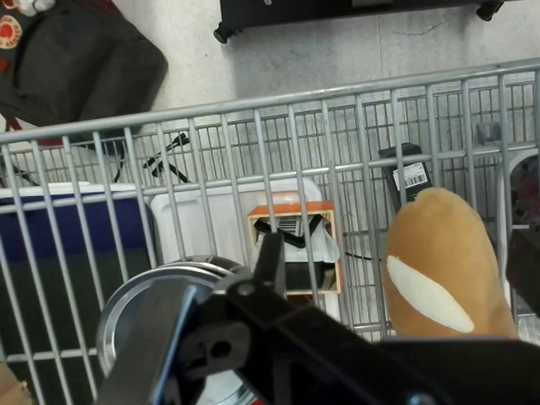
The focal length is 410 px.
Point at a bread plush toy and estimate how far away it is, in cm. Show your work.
Pixel: (442, 286)
Opposite edges: (384, 288), (495, 256)
Apparent size = sqrt((495 - 384)^2 + (288 - 256)^2) = 116 px
Physical size: about 5.5 cm
Depth = focal length * physical size / apparent size = 410 * 5.5 / 116 = 19.4 cm
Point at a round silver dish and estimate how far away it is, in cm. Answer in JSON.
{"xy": [200, 270], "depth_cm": 22.7}
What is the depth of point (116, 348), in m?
0.239
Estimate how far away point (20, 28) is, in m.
0.745
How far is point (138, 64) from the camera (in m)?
0.833
